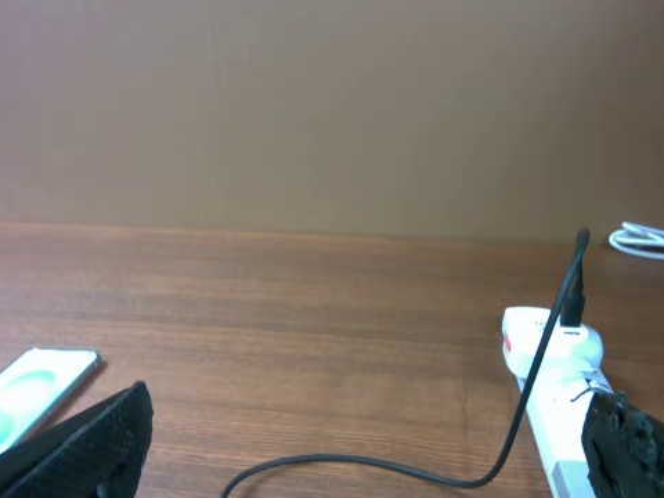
Give the depth of the surface at (335,342) relative to the camera. I need it in inches. 16.6
Which one is closer to the lens, the surface at (367,226) or the surface at (631,430), in this image? surface at (631,430)
depth of the surface at (159,462) relative to the surface at (122,415), how much more
I need it in inches. 8.7
Where along the depth axis is the surface at (256,292), counting from the camera? I need it in inches. 19.9
Roughly how far is the surface at (335,342) from the surface at (256,292) in the actual scene? I need it in inches. 5.0
Estimate the camera's range to the surface at (303,270). I need it in inches. 21.7
I need the actual distance from the surface at (159,462) to the surface at (303,270), not the on-screen one. I need it in inches. 11.1
